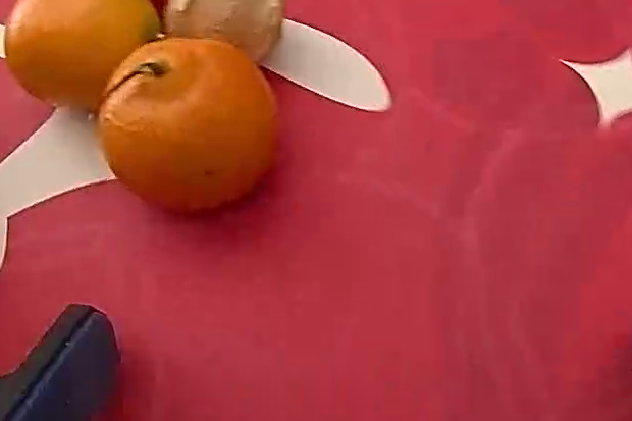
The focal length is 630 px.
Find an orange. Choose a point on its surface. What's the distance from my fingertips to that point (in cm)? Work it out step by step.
Where the fingertips would meet: at (378, 306), depth: about 12.9 cm
Orange: at (190, 113), depth: about 10.8 cm
Ahead = object depth - fingertip depth = 10.8 - 12.9 = -2.1 cm
Right of the fingertips: about -3.3 cm
Down from the fingertips: about -4.0 cm
Straight-line distance = sqrt(ahead^2 + right^2 + down^2) = sqrt((-2.1)^2 + (-3.3)^2 + (-4.0)^2) = 5.6 cm
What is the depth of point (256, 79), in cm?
11.9
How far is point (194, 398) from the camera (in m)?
0.106
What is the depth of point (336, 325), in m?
0.115
